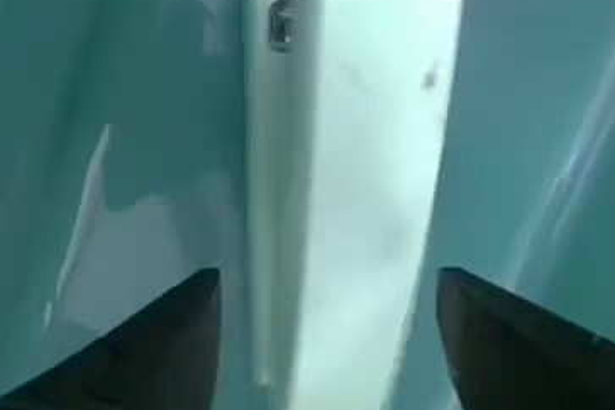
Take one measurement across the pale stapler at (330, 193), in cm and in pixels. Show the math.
True size ~ 4.0 cm
Edges: (248, 193), (434, 193)
Size in pixels = 434 - 248 = 186 px
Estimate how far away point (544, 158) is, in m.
0.18
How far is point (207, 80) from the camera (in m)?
0.15
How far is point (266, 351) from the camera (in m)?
0.13
